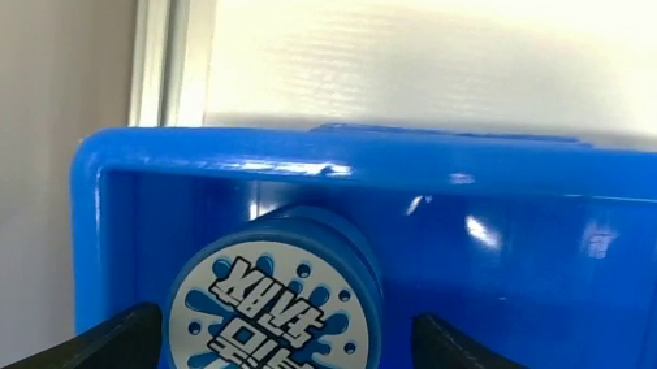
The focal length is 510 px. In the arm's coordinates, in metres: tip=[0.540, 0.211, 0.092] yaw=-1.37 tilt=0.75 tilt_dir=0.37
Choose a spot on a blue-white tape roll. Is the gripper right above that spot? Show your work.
Blue-white tape roll: at (275, 322)
Where the gripper would land: (283, 319)
Gap right in the picture ≈ -0.001 m
Gap up in the picture ≈ 0.000 m
Picture right, in the arm's axes = (cos(yaw), sin(yaw)) = (cos(-1.37), sin(-1.37)) = (0.199, -0.980)
Picture up, in the arm's axes = (-sin(yaw), cos(yaw)) = (0.980, 0.199)
Move = gap right * picture right + gap up * picture up = -0.001 * (0.199, -0.980) + 0.000 * (0.980, 0.199) = (0.000, 0.001) m
Goal = tip + move = (0.540, 0.211) + (0.000, 0.001) = (0.540, 0.212) m
Distance to move = sqrt(0.000^2 + 0.001^2) = 0.001 m
Lined up (within 0.02 m)? 0.001 < 0.02, so yes
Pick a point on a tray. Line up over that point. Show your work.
Tray: at (409, 161)
Where the gripper would land: (283, 319)
Gap right in the picture ≈ 0.033 m
Gap up in the picture ≈ 0.044 m
Picture right, in the arm's axes = (cos(yaw), sin(yaw)) = (cos(-1.37), sin(-1.37)) = (0.199, -0.980)
Picture up, in the arm's axes = (-sin(yaw), cos(yaw)) = (0.980, 0.199)
Move = gap right * picture right + gap up * picture up = 0.033 * (0.199, -0.980) + 0.044 * (0.980, 0.199) = (0.050, -0.024) m
Goal = tip + move = (0.540, 0.211) + (0.050, -0.024) = (0.590, 0.187) m
Distance to move = sqrt(0.050^2 + (-0.024)^2) = 0.055 m
Lined up to begin with (within 0.02 m)? 0.055 >= 0.02, so no
